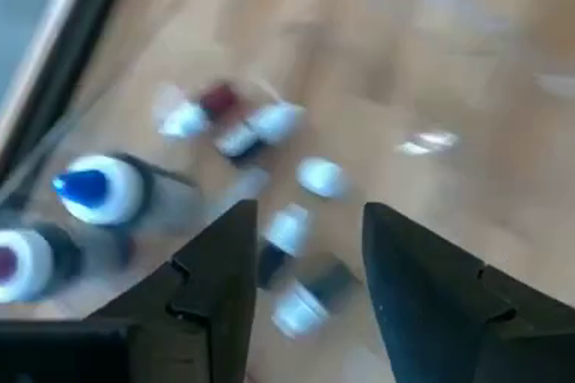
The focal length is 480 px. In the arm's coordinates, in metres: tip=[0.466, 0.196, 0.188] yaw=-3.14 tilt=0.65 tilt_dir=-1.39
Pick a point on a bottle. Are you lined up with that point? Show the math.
Bottle: at (24, 260)
Spot straight below the gripper: (333, 261)
Gap right in the picture ≈ -0.117 m
Gap up in the picture ≈ -0.004 m
Picture right, in the arm's axes = (cos(yaw), sin(yaw)) = (cos(-3.14), sin(-3.14)) = (-1.000, -0.002)
Picture up, in the arm's axes = (-sin(yaw), cos(yaw)) = (0.002, -1.000)
Move = gap right × picture right + gap up × picture up = -0.117 × (-1.000, -0.002) + (-0.004) × (0.002, -1.000) = (0.117, 0.004) m
New position = tip + move = (0.466, 0.196) + (0.117, 0.004) = (0.583, 0.200) m
Distance to move = √(0.117² + 0.004²) = 0.117 m
Lined up (within 0.02 m)? 0.117 ≥ 0.02, so no
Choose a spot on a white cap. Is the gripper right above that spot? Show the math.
White cap: at (286, 234)
Spot straight below the gripper: (333, 261)
Gap right in the picture ≈ -0.024 m
Gap up in the picture ≈ 0.014 m
Picture right, in the arm's axes = (cos(yaw), sin(yaw)) = (cos(-3.14), sin(-3.14)) = (-1.000, -0.002)
Picture up, in the arm's axes = (-sin(yaw), cos(yaw)) = (0.002, -1.000)
Move = gap right × picture right + gap up × picture up = -0.024 × (-1.000, -0.002) + 0.014 × (0.002, -1.000) = (0.024, -0.014) m
New position = tip + move = (0.466, 0.196) + (0.024, -0.014) = (0.490, 0.182) m
Distance to move = √(0.024² + (-0.014)²) = 0.028 m
Lined up (within 0.02 m)? 0.028 ≥ 0.02, so no
